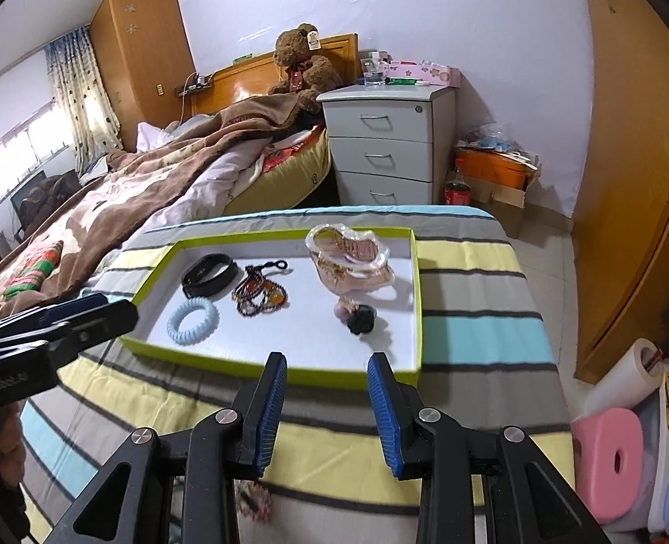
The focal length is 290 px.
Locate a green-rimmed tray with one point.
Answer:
[415, 302]

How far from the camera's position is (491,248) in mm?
277

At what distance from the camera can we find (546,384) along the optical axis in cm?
15.8

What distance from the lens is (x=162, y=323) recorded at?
0.852 feet

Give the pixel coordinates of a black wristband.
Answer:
[210, 274]

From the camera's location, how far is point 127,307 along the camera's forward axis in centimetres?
12.6

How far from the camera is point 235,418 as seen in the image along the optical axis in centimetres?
7.1

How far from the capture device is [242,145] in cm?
84.6

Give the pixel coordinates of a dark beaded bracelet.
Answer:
[259, 291]

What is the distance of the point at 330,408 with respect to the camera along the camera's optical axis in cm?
18.0

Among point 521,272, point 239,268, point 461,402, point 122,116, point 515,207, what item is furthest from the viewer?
point 122,116

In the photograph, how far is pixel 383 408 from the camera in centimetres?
8.5

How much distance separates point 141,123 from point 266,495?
7.519 ft

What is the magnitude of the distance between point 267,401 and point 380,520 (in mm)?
118

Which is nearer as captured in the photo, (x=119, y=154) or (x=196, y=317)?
(x=196, y=317)

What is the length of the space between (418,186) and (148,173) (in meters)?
1.159

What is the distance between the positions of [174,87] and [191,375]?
2.330 metres

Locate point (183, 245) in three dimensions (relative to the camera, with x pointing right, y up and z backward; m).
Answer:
(-0.189, 0.036, -0.325)

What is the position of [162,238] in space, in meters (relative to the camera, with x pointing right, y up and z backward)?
(-0.280, 0.059, -0.409)

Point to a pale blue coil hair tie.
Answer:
[193,321]

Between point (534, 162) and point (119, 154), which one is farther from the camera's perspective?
point (119, 154)
